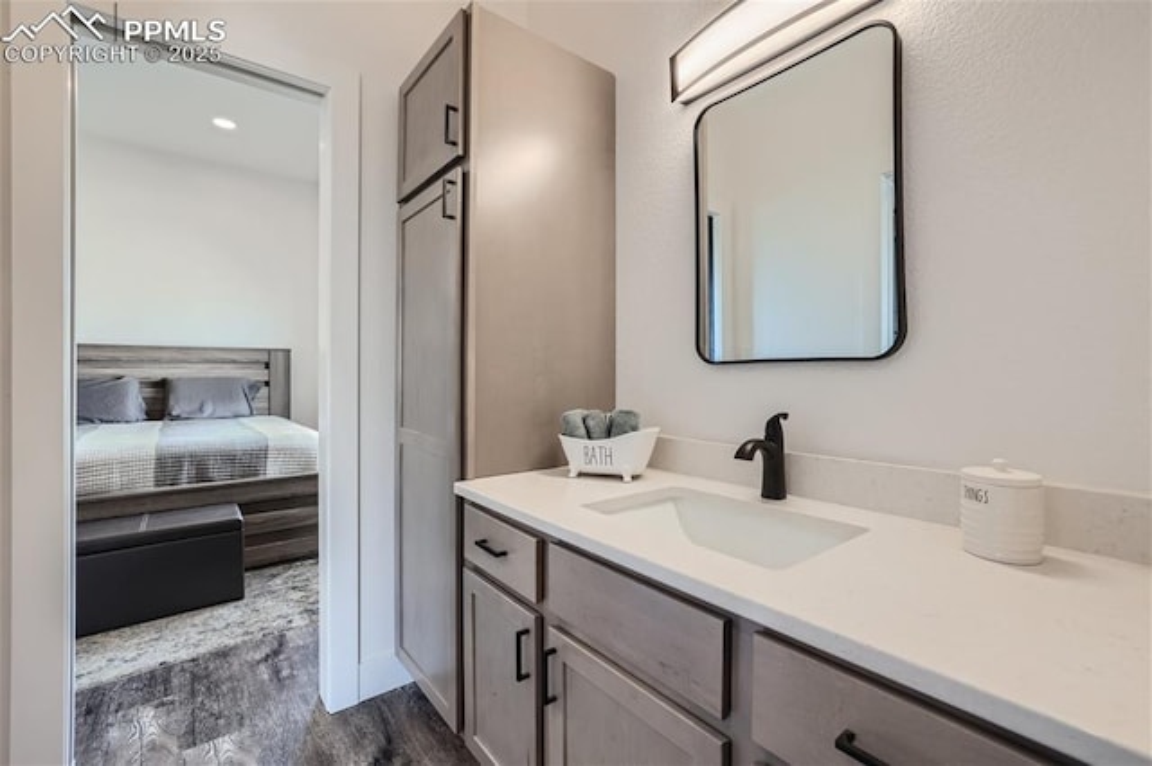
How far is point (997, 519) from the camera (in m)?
0.757
